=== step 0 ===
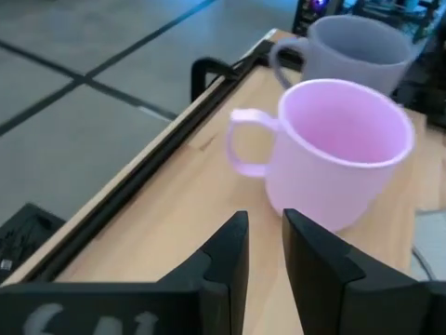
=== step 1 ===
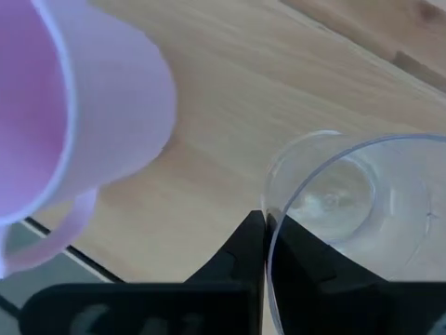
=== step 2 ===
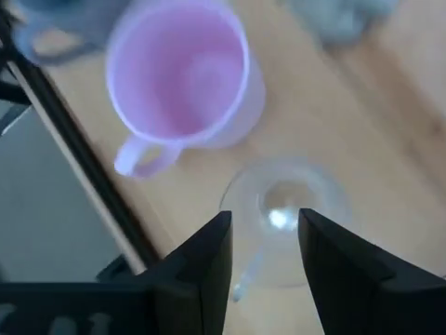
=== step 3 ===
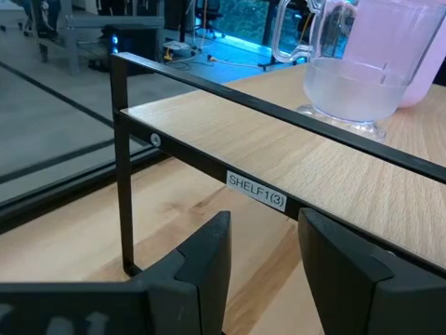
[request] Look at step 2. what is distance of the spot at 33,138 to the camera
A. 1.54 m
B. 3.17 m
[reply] A
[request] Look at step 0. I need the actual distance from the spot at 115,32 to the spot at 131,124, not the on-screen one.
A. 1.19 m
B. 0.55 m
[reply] A
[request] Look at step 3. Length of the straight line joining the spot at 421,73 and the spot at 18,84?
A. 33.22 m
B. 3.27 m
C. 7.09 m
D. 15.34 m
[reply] B
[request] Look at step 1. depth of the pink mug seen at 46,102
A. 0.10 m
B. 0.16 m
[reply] B
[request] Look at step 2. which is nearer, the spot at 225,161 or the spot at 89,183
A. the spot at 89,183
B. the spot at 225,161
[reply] B
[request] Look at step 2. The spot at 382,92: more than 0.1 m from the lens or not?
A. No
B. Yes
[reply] B
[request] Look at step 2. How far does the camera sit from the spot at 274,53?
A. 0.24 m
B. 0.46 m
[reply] A
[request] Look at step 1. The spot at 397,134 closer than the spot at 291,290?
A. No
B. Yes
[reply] A
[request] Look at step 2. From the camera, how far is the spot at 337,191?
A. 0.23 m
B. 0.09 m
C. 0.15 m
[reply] A
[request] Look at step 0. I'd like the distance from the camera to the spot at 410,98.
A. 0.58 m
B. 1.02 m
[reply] A
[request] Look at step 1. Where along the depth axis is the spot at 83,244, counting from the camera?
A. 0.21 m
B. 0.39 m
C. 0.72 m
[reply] A
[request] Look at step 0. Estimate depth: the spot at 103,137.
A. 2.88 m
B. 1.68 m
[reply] B
